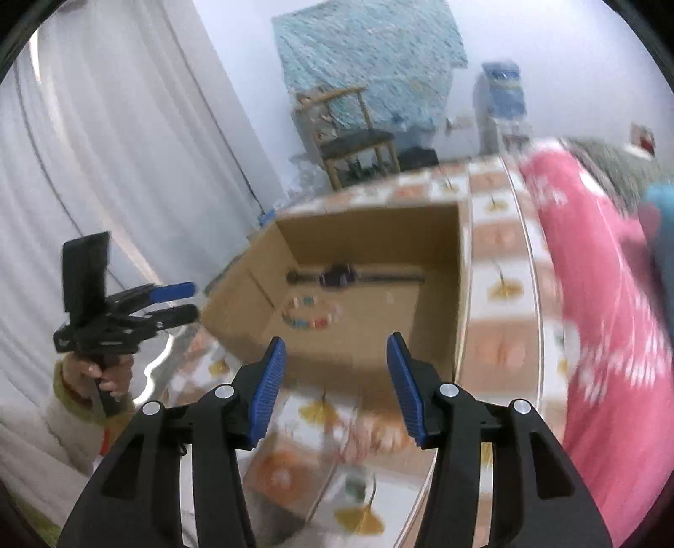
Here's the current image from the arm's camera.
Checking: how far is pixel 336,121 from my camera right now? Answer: 165.2 centimetres
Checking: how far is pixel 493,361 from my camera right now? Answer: 23.0 centimetres
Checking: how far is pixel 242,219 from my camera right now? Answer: 169.4 centimetres
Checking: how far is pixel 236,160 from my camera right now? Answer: 160.8 centimetres
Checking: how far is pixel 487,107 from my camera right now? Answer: 120.2 centimetres
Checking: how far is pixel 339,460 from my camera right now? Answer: 22.1 centimetres
